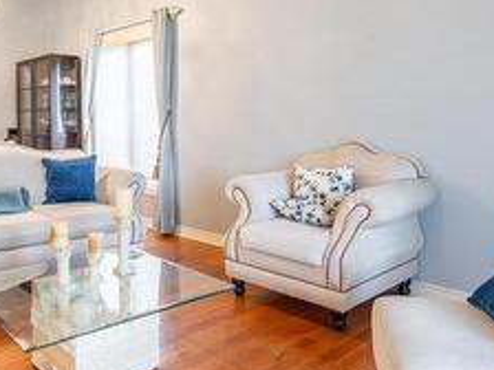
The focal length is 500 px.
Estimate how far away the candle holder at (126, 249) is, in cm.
249.6
